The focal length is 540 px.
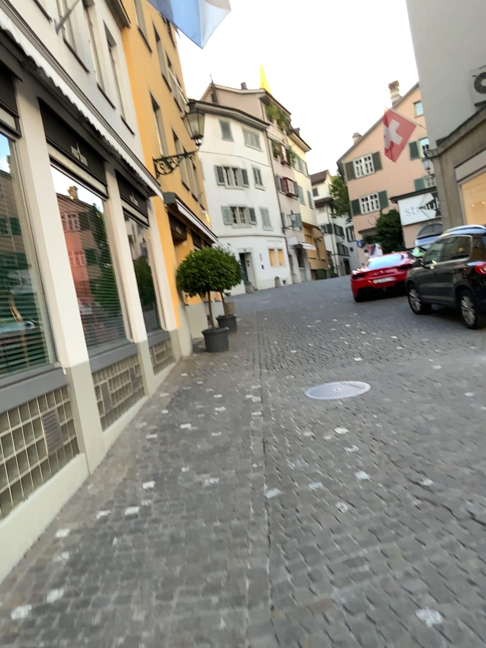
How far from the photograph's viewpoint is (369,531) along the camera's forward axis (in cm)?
287

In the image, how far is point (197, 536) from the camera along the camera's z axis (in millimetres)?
3117

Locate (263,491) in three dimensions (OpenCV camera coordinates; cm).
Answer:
(14, 117, 361)

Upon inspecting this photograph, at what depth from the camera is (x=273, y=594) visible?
8.03 ft

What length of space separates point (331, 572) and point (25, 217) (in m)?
3.60

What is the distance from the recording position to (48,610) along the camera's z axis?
256 centimetres

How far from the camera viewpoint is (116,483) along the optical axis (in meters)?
4.18

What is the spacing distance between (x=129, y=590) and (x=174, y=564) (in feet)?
0.91

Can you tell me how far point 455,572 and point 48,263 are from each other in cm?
373

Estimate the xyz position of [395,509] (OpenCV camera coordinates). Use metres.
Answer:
(0.88, 1.10, 3.08)

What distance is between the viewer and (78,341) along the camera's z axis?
4.60 m

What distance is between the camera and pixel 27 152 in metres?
4.47

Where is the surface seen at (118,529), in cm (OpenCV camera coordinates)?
(-77, 134, 337)

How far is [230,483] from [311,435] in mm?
1033

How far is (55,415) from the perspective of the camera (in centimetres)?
409

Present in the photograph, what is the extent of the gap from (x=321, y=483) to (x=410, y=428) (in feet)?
3.83

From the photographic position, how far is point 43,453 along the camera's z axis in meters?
3.82
